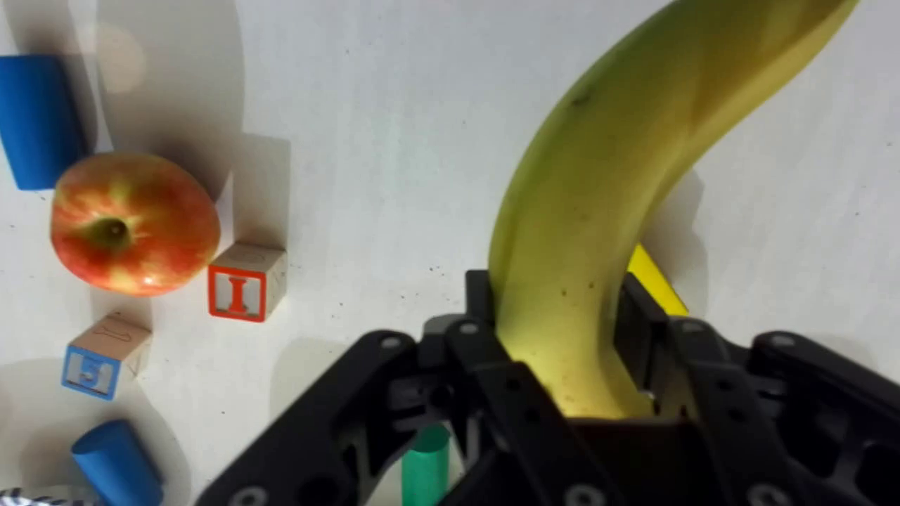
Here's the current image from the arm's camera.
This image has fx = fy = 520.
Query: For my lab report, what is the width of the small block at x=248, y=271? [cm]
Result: 4
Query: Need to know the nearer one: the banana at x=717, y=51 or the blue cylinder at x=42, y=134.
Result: banana
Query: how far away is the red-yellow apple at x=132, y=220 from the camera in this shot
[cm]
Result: 22
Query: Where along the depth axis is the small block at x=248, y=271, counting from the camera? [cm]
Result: 26
